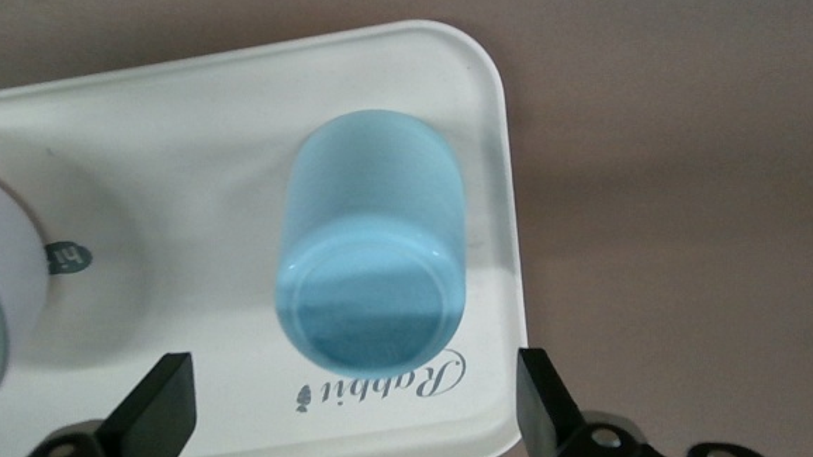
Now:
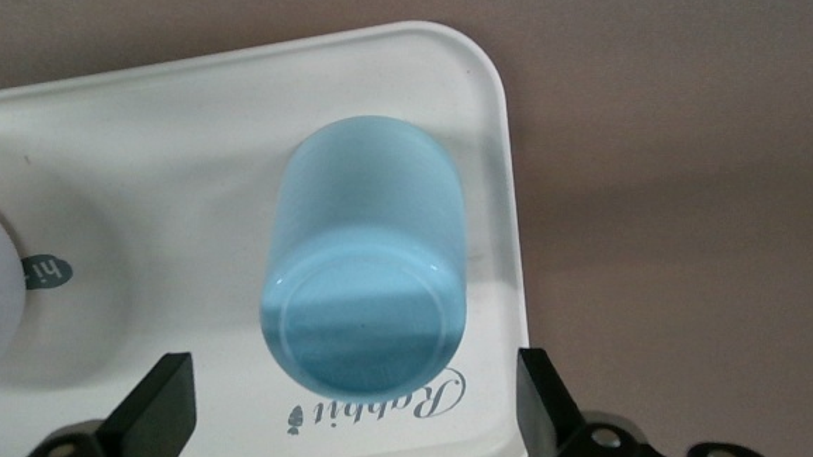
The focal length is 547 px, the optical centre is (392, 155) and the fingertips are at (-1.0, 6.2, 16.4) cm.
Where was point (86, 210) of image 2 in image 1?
[104, 199]
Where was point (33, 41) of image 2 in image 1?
[54, 39]
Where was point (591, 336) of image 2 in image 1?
[586, 320]
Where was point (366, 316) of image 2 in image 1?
[373, 298]
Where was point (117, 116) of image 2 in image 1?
[134, 109]
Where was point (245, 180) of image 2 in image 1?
[256, 170]
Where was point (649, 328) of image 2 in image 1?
[642, 311]
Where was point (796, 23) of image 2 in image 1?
[784, 21]
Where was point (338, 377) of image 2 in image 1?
[346, 354]
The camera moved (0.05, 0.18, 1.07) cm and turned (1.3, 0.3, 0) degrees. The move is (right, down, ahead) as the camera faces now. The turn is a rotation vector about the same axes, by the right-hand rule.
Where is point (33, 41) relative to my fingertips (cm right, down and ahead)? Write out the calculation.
In image 1: (54, 39)
Lens distortion: small
With the camera's turn undone = (54, 39) rotated by (-1.3, -0.3, 0) degrees = (52, 52)
Shift in x = 52 − 33 = 19 px
Pixels from centre = 52 − 392 = -340 px
Depth = (focal length × move right − pixels from centre × move ahead) ÷ shift = (547 × 0.05 − (-340) × 1.07) ÷ 19 = (27.35 − (-363.8)) ÷ 19 = 391.15 ÷ 19 = 20.6 cm
Right of the camera ≈ -13.7 cm
Down from the camera ≈ -4.3 cm
From the fingertips = (right, down, depth) − fingertips = (-13.7, -4.3, 20.6) − (-1.0, 6.2, 16.4) = (-12.7, -10.5, 4.2) cm
Between the fingers? no
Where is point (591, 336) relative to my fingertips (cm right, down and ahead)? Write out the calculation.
In image 1: (586, 320)
Lens distortion: small
With the camera's turn undone = (586, 320) rotated by (-1.3, -0.3, 0) degrees = (584, 333)
Shift in x = 584 − 591 = -7 px, too small to triangulate
Depth by eye ≈ 24.9 cm
Right of the camera = (x − centre x) × depth ÷ focal length = (591 − 392) × 24.9 ÷ 547 = 9.1 cm
Down from the camera = (y − centre y) × depth ÷ focal length = (336 − 155) × 24.9 ÷ 547 = 8.2 cm
From the fingertips = (right, down, depth) − fingertips = (9.1, 8.2, 24.9) − (-1.0, 6.2, 16.4) = (10.1, 2.0, 8.5) cm
Between the fingers? no
